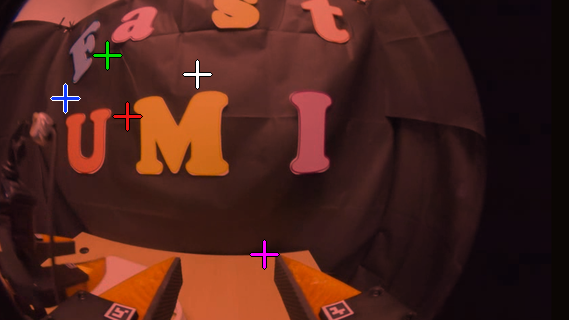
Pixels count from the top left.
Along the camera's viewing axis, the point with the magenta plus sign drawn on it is 32.5 inches out.
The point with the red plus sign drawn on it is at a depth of 26.3 inches.
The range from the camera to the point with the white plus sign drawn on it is 26.8 inches.
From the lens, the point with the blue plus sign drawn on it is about 23.3 inches away.
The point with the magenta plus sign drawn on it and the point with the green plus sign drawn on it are 46.5 inches apart.
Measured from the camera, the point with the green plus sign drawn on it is 24.3 inches away.
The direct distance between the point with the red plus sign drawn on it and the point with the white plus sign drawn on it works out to 12.7 inches.
